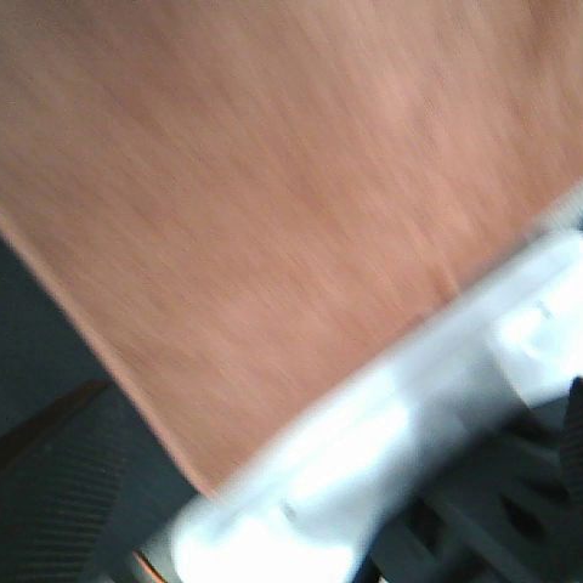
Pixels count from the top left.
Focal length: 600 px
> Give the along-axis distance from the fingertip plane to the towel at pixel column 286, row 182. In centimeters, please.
About 13.4 cm
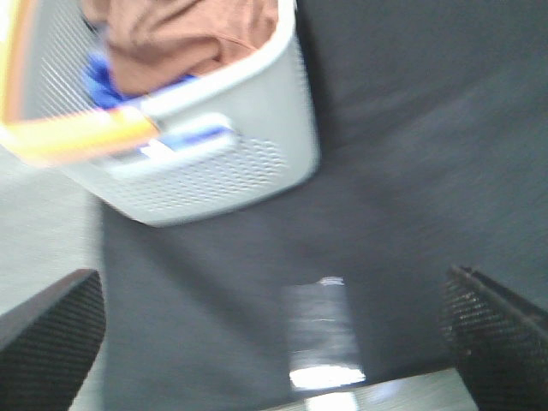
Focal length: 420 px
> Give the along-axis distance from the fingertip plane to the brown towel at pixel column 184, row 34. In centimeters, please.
About 36.5 cm
